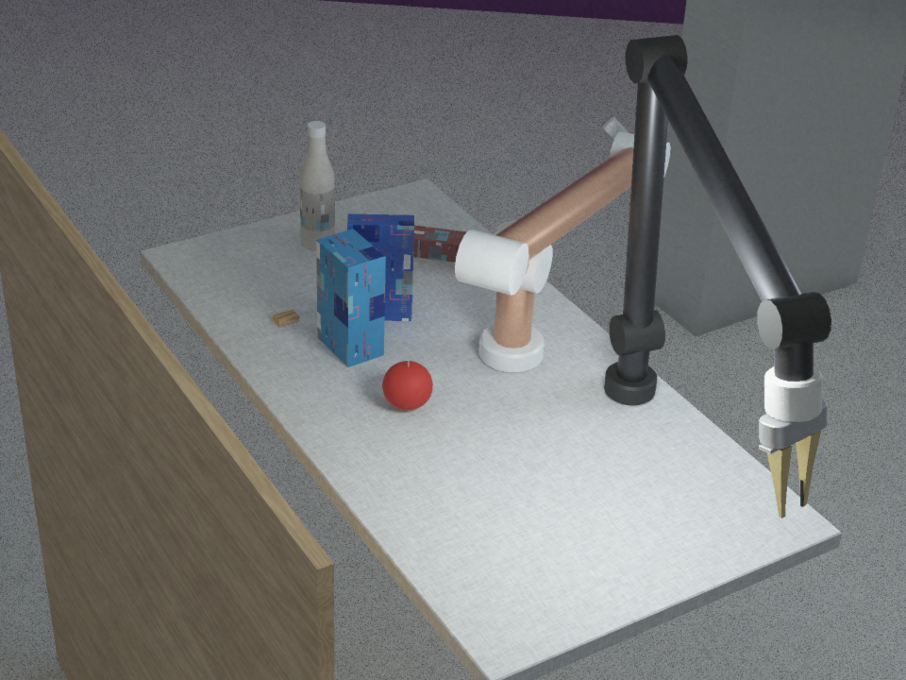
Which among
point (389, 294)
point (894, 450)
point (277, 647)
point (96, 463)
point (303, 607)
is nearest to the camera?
point (303, 607)

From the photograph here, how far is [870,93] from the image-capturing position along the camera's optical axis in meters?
4.019

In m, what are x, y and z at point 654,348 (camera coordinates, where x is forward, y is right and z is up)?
(2.348, 0.304, -0.012)

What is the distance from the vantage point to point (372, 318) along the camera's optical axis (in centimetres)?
241.8

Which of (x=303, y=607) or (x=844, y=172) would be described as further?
(x=844, y=172)

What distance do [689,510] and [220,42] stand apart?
12.549 ft

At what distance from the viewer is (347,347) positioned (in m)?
2.420

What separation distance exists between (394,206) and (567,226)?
22.19 inches

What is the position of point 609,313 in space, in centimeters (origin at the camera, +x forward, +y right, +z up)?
(423.6, 42.6, 7.3)

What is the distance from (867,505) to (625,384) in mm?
1454

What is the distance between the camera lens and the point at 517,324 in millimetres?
2419

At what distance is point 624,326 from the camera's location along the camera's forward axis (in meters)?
2.322

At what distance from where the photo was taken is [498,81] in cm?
541.7

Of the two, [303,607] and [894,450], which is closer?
[303,607]

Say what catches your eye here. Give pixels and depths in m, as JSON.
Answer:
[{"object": "box", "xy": [350, 297], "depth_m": 2.369}, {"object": "block", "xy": [286, 317], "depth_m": 2.528}]

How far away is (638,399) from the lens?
7.810 ft

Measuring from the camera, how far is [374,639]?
319.5cm

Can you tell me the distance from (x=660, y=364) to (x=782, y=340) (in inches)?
87.13
